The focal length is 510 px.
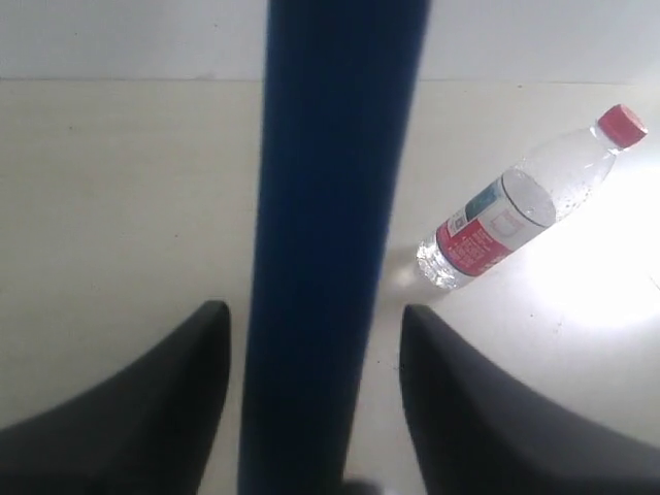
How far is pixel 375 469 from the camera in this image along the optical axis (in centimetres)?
37.0

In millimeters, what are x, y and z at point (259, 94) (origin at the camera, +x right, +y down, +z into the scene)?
(-76, -144, 563)

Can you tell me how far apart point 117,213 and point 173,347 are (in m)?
0.325

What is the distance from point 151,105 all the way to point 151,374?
1.415 ft

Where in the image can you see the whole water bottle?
(516,211)

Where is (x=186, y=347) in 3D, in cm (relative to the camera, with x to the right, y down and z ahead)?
(-2.5, 2.2, 9.0)

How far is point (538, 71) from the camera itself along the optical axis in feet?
3.065

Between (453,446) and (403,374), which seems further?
(403,374)

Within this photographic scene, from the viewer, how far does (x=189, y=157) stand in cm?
45.6

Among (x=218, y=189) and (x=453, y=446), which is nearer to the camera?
(x=453, y=446)

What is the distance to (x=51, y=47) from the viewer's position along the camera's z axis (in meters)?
0.402

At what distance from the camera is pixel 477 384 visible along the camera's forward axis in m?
0.082

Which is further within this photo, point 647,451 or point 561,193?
point 561,193

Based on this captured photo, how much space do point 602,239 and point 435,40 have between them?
0.398m

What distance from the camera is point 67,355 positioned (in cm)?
31.2

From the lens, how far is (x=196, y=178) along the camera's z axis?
0.445 metres

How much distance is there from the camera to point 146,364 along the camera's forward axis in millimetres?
85

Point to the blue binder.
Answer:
(330, 185)

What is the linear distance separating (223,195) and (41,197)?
140 millimetres
